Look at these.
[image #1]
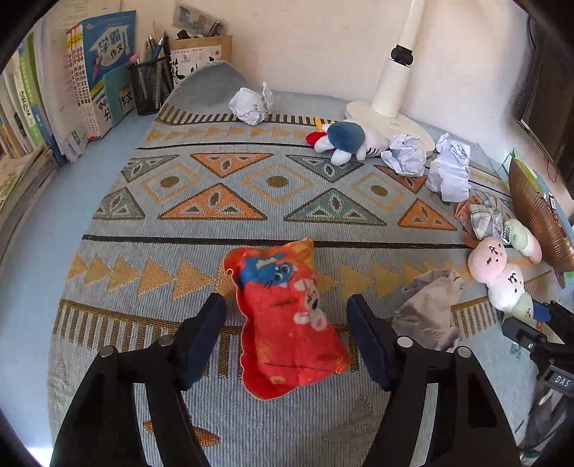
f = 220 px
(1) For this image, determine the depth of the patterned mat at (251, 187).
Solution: about 7.2 inches
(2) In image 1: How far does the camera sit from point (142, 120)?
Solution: about 10.3 inches
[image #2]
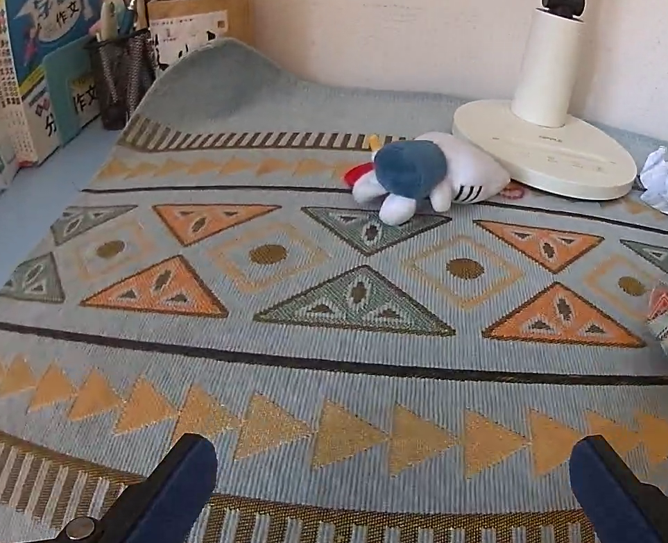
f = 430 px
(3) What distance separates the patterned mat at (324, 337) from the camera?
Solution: about 6.9 inches
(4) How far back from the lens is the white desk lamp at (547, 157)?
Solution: about 10.7 inches
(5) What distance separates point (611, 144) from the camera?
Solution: about 12.0 inches
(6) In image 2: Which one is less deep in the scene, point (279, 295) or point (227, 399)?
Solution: point (227, 399)
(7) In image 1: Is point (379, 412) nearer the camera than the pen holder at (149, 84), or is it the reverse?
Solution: point (379, 412)
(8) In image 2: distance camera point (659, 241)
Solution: about 9.0 inches
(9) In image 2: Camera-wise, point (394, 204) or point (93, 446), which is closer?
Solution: point (93, 446)
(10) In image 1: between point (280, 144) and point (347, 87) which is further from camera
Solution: point (347, 87)
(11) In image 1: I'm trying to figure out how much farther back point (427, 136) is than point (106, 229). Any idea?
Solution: about 5.6 inches
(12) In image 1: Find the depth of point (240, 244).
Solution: about 5.9 inches
